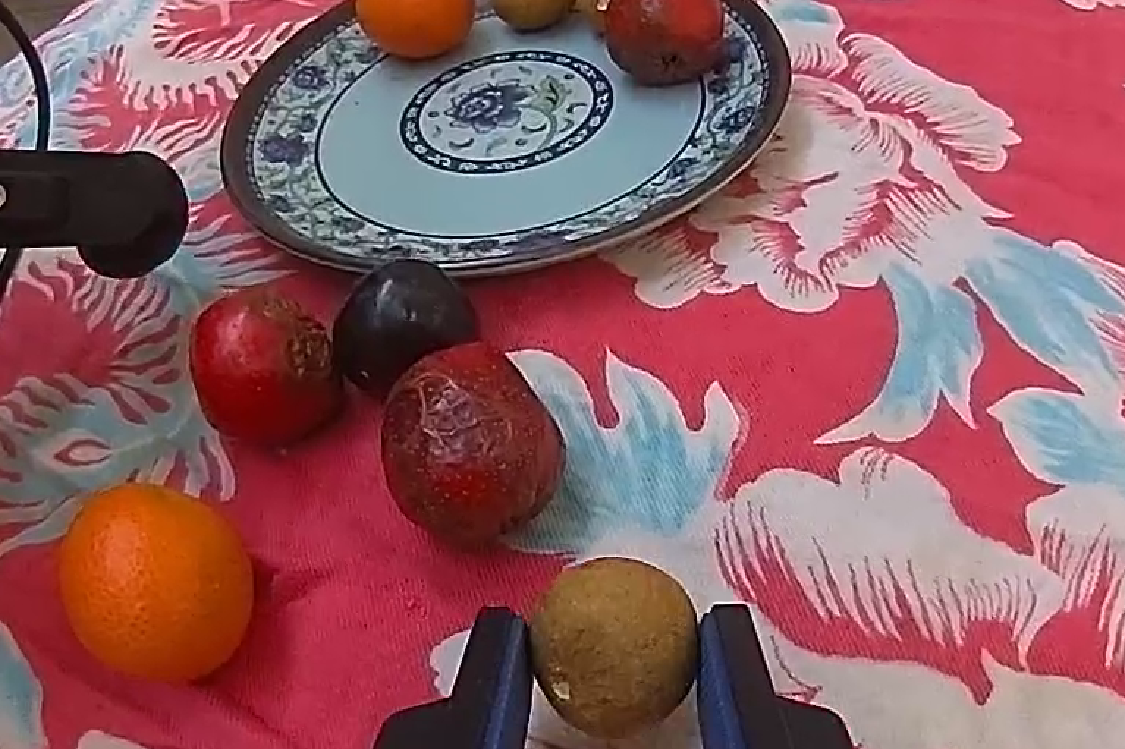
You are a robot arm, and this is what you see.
If the image's left-right axis were kept as is, which side of the orange at pixel x=156, y=578 would the red fruit at pixel x=473, y=452 be on: left or right?
Options: right | left

right

With left and right reversed by mistake, which of the red fruit at pixel x=473, y=452 or the orange at pixel x=156, y=578 would be picked as 'the one on the left'?
Options: the orange | the red fruit

the red fruit

